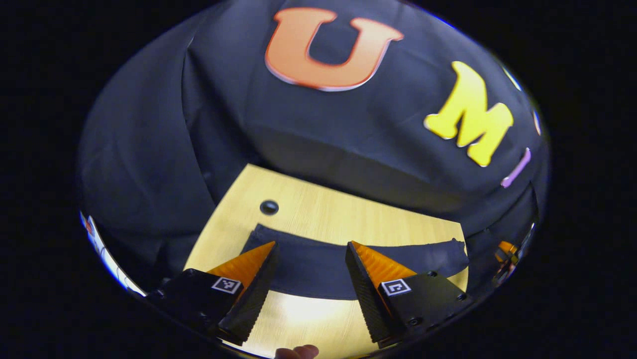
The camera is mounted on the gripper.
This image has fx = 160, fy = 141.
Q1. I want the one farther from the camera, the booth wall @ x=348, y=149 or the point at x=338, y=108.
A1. the booth wall @ x=348, y=149

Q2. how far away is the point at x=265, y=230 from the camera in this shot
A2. approximately 0.361 m

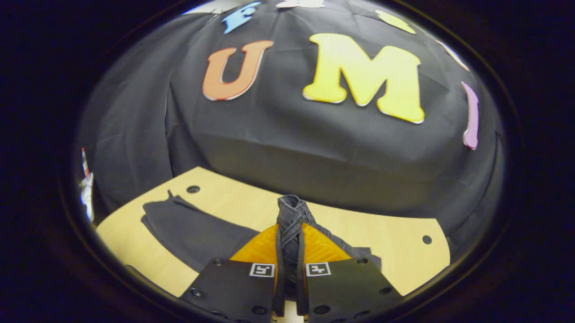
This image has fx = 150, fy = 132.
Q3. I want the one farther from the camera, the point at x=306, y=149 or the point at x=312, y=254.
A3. the point at x=306, y=149

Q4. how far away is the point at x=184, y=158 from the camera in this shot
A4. approximately 0.550 m

